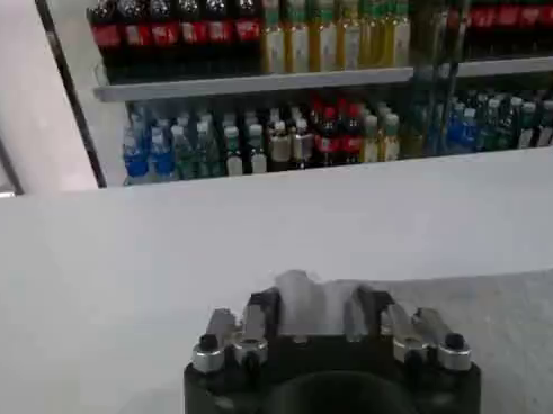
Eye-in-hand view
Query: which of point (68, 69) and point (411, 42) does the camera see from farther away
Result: Point (411, 42).
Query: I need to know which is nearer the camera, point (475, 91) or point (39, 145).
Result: Point (475, 91).
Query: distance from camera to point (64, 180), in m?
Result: 1.845 metres.
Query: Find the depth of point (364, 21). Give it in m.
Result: 1.012 metres.
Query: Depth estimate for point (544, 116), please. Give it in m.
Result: 1.128 metres.
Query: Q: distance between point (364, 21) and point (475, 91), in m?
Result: 0.439 metres.
